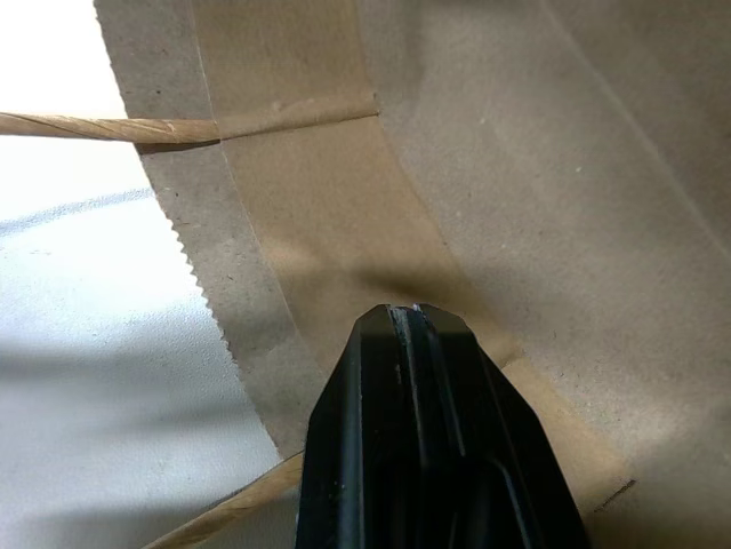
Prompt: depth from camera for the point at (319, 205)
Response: ~11.2 centimeters.

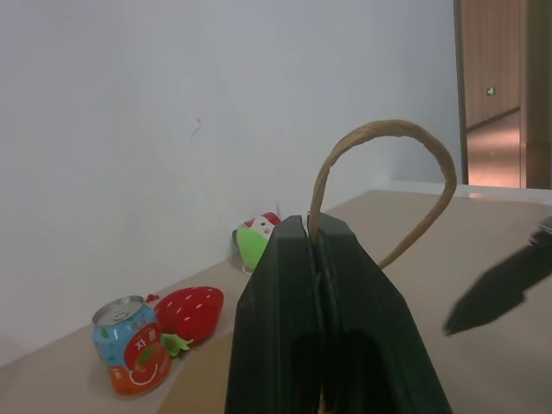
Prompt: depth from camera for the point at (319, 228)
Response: ~8.1 centimeters.

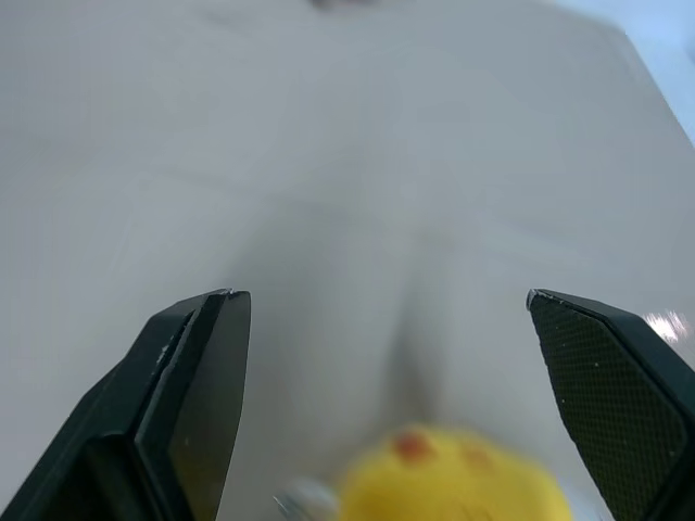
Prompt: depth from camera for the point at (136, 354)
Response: ~6.5 centimeters.

